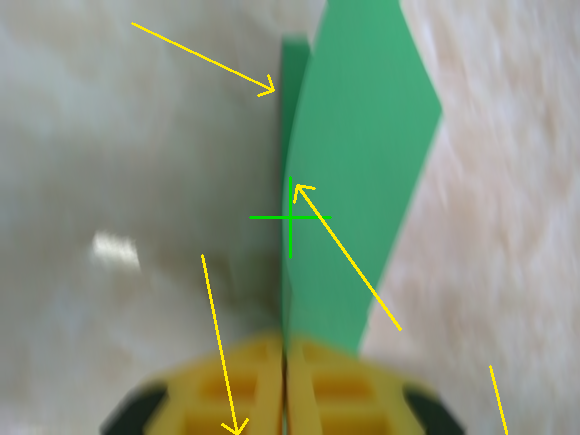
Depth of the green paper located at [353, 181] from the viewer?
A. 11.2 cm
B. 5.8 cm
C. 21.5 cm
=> A.
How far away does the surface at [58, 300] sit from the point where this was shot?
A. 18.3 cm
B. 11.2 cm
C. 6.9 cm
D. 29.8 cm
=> B.
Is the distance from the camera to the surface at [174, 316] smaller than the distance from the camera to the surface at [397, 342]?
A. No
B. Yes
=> B.
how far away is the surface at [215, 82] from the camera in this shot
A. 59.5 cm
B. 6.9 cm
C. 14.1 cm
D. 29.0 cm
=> C.
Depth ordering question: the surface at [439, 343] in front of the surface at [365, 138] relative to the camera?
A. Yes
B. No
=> B.
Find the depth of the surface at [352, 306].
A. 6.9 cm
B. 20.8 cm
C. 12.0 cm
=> C.
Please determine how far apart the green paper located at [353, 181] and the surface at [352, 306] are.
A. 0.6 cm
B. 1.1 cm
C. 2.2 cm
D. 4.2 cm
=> D.
